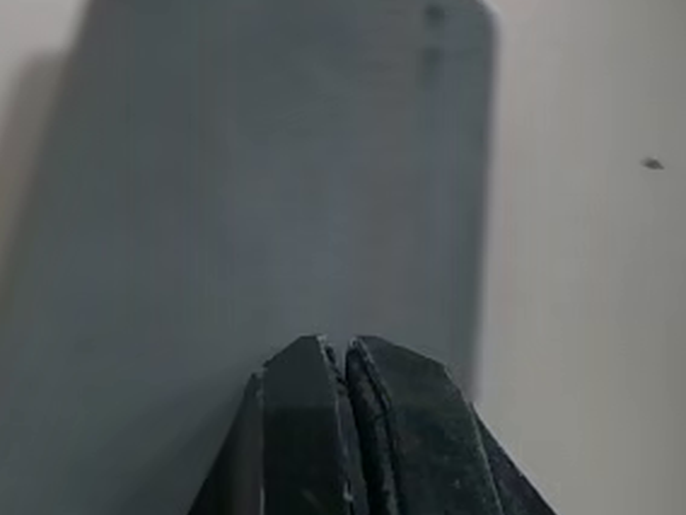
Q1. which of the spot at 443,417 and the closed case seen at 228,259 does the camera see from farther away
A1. closed case seen at 228,259

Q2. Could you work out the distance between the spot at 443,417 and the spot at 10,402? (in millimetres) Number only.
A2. 48

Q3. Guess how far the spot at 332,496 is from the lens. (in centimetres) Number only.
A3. 6.7

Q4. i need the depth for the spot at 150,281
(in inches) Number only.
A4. 4.0

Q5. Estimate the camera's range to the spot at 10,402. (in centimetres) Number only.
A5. 9.7

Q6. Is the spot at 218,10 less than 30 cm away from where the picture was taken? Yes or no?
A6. Yes.

